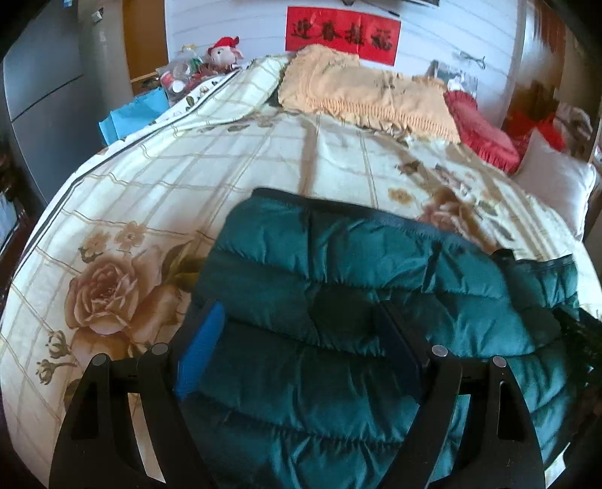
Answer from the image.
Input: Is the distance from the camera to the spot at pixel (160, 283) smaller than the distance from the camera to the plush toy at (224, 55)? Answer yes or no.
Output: Yes.
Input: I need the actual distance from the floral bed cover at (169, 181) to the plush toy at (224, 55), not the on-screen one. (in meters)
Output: Roughly 0.810 meters in a straight line.
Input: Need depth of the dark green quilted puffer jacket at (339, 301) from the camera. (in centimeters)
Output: Around 11.3 centimeters.
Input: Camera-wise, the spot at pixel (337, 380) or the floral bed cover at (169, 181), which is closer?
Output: The spot at pixel (337, 380) is closer.
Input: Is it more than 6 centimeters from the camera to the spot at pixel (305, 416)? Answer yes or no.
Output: Yes.
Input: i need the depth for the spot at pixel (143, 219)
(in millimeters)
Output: Looks like 272 millimeters.
